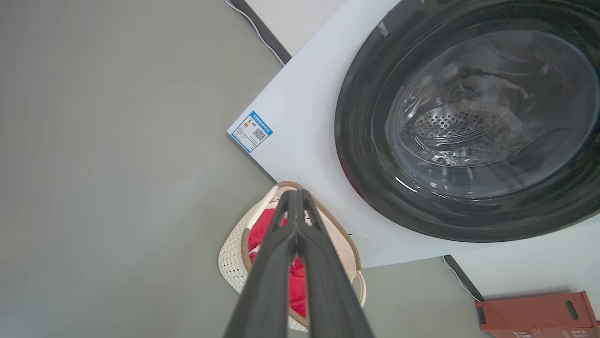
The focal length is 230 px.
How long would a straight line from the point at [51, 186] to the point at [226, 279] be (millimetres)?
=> The real-world distance between the point at [51, 186] and the point at [226, 279] is approximately 288mm.
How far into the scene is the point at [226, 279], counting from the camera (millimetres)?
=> In camera coordinates, the point at [226, 279] has a depth of 400mm.
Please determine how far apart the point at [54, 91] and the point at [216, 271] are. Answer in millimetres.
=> Going straight from the point at [54, 91] to the point at [216, 271] covers 379mm.
